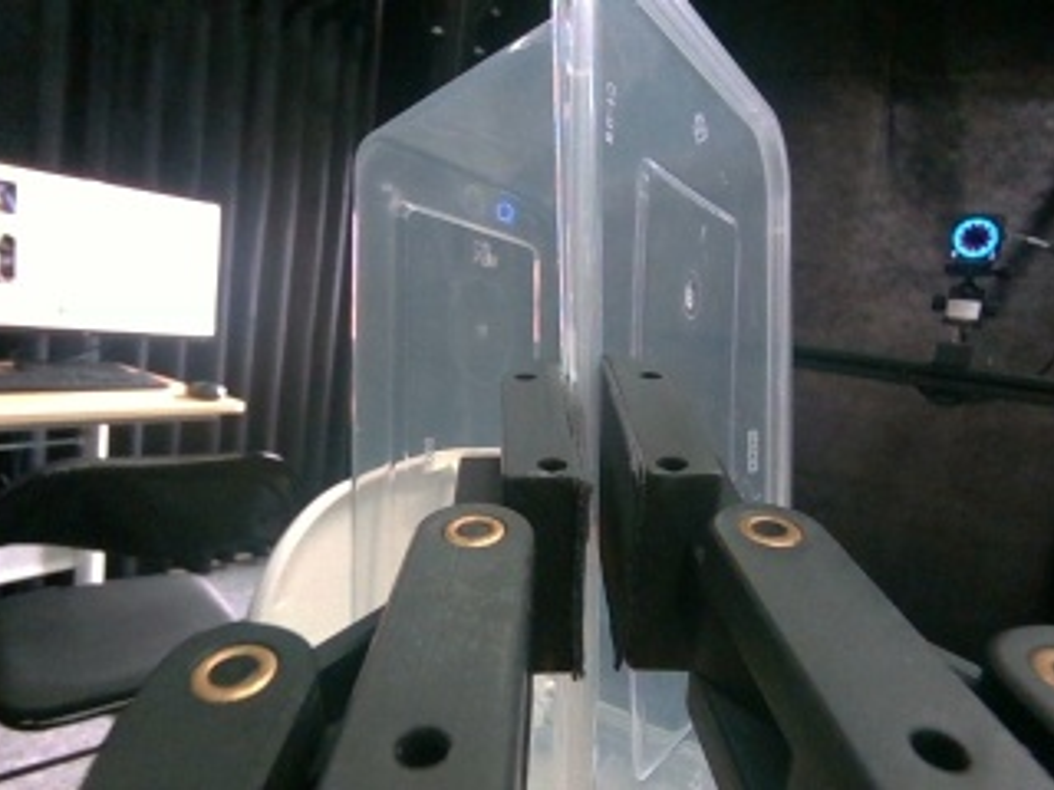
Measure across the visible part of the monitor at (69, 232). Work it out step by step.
Real size: about 33.5 cm
Opposite edges: (64, 328), (72, 180)
Size in the image = sqrt((72 - 64)^2 + (328 - 180)^2) = 148 px
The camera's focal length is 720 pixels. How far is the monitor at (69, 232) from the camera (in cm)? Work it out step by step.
Depth = focal length * real size / size in the image = 720 * 33.5 / 148 = 163.0 cm
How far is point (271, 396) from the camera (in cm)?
232.5
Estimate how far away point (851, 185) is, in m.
1.23
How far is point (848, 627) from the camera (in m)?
0.06
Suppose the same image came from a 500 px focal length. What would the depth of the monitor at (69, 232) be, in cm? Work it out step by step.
Depth = focal length * real size / size in the image = 500 * 33.5 / 148 = 113.2 cm
